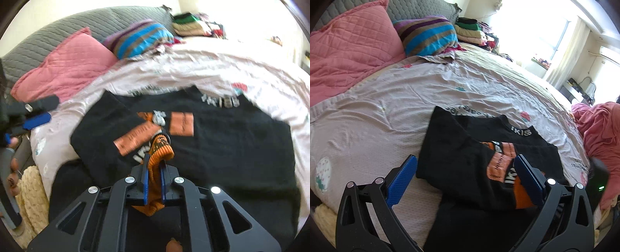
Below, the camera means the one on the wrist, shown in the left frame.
Has the black sweater near (222,136) got more than 7 cm of space between it and the camera?
Answer:
yes
Please compare the surface at (93,67) and the surface at (209,119) and say which is nearer to the camera.
Answer:
surface at (209,119)
Measure the surface at (128,43) to the black sweater near (222,136), straight line. [centimeters] No need to be exact.
Answer:
75
How far is the surface at (128,43) from me, looking through this camera, in centimeters? No need to be exact.
Answer:
60
Is the surface at (82,136) less than 9 cm away from where the picture was taken?
Answer:
no
Guess how far the surface at (66,183) is from the lens. [centimeters] No need to be exact.
Answer:
14
I need to know which is nearer the camera, the surface at (224,118) or the surface at (215,152).
Answer:
surface at (215,152)
